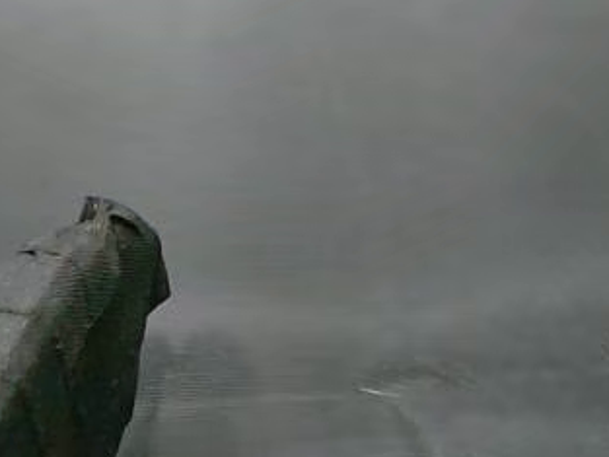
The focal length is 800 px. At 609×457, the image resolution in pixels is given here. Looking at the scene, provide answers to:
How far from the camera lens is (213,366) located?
0.433ft

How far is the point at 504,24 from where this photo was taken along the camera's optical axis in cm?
20.2

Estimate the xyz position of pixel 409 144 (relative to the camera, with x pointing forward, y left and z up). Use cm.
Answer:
(17.0, -2.3, 1.8)

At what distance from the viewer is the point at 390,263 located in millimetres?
145

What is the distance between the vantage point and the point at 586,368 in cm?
12.7

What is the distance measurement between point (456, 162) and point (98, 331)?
99mm

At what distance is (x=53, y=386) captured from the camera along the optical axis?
7.5 cm

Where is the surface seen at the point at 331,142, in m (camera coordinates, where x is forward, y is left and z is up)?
(0.172, -0.006, 0.019)

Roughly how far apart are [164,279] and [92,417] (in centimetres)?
2.9

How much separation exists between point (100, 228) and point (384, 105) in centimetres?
10.2

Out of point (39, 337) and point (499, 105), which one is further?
point (499, 105)

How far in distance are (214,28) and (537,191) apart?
0.10 m

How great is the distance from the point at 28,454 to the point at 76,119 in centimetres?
12.3

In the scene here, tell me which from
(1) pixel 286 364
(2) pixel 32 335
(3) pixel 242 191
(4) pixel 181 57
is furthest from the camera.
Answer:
(4) pixel 181 57

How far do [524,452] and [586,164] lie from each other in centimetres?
6.9

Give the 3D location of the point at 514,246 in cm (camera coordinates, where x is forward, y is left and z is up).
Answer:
(14.6, -3.9, -0.3)

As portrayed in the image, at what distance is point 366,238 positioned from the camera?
0.493 ft

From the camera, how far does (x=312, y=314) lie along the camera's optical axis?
138 millimetres

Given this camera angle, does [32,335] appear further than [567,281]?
No

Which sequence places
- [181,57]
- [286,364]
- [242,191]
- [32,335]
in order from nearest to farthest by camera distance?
[32,335], [286,364], [242,191], [181,57]

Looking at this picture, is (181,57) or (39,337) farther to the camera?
(181,57)

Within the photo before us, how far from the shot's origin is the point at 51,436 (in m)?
0.08

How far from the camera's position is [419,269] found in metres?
0.14
